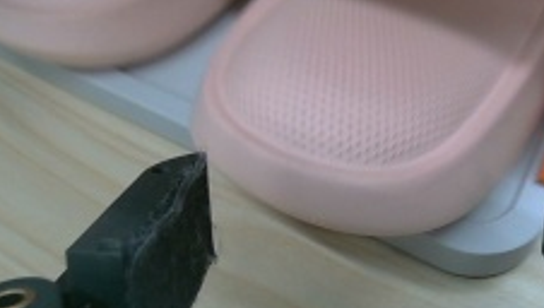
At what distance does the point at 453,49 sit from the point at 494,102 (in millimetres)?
20

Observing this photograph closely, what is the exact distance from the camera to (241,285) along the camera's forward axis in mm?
146

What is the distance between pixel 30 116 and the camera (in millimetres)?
198

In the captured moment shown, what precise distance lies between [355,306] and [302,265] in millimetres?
19

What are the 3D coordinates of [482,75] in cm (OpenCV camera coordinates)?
(5.5, -2.1, 13.1)

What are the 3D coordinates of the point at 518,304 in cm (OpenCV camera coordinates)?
(6.5, 4.0, 13.2)

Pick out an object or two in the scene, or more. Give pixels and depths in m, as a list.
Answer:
- white bottom shelf [475, 246]: 0.129 m

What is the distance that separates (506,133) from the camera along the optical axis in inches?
5.12

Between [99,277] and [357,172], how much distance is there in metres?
0.072

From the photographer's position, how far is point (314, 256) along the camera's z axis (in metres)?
0.149

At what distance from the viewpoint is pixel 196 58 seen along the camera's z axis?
0.192 m

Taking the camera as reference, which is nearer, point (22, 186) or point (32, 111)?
point (22, 186)

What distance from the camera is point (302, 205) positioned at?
13.1 centimetres

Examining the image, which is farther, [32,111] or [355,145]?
[32,111]

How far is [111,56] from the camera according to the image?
0.182 meters

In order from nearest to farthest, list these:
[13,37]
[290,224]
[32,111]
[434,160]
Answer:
[434,160] → [290,224] → [13,37] → [32,111]

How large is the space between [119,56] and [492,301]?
0.140m

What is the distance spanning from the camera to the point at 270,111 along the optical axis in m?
0.133
